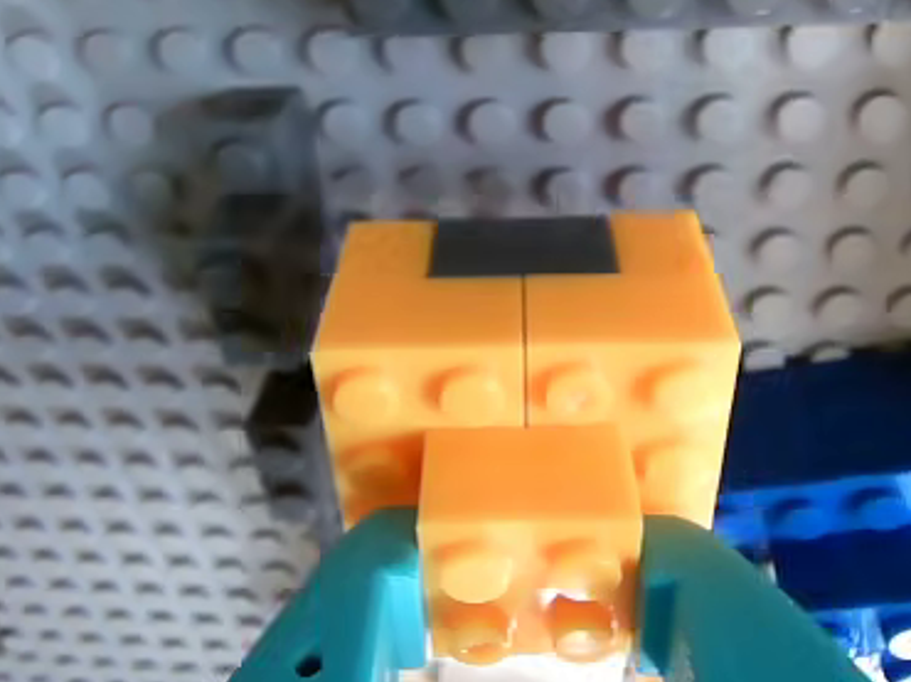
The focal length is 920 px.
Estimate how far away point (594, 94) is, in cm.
9.3
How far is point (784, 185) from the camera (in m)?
0.097
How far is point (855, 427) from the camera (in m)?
0.100
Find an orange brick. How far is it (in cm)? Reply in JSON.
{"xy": [530, 520], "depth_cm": 6.9}
